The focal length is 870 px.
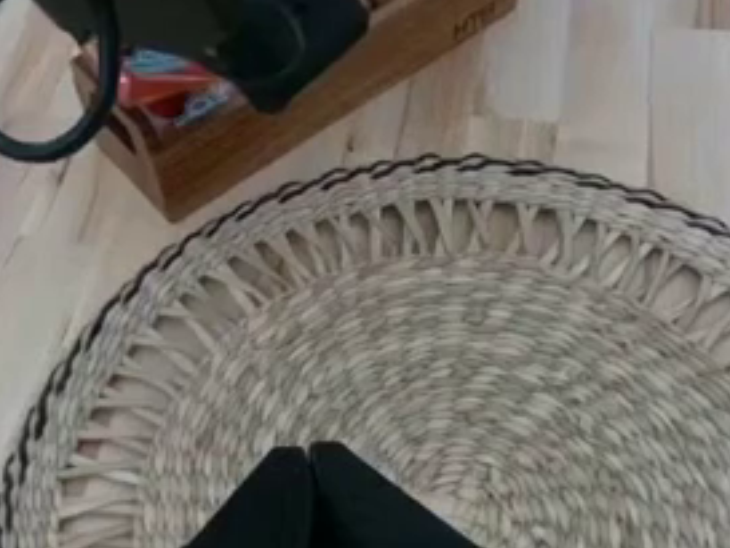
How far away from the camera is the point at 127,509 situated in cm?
34.1

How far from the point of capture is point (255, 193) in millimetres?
449

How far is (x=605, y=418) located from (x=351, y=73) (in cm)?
21.8

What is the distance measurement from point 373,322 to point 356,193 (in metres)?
0.079

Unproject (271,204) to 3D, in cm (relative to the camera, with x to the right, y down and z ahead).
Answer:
(-4.8, -3.5, 44.1)

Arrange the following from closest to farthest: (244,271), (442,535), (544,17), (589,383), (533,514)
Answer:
(442,535) < (533,514) < (589,383) < (244,271) < (544,17)

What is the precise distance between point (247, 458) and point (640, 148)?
0.824 ft

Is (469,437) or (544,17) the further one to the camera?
(544,17)

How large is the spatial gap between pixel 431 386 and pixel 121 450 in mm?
135

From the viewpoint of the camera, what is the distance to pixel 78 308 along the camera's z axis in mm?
407

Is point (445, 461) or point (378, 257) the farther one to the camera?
point (378, 257)

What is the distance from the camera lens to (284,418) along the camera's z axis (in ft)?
1.193

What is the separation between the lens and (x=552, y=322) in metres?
0.391

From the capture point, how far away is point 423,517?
8.3 cm

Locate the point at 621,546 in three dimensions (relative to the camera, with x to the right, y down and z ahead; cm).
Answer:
(9.3, 10.1, 33.1)

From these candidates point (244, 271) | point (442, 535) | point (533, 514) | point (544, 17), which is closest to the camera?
point (442, 535)

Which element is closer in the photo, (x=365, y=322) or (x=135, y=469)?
(x=135, y=469)

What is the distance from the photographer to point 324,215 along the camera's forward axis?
1.418 ft

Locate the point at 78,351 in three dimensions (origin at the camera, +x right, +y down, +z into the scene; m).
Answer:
(-0.134, 0.036, 0.390)

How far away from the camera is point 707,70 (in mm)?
490

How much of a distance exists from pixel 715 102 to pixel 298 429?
0.277m

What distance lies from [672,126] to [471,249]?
5.09 inches

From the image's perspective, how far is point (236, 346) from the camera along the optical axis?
385 millimetres
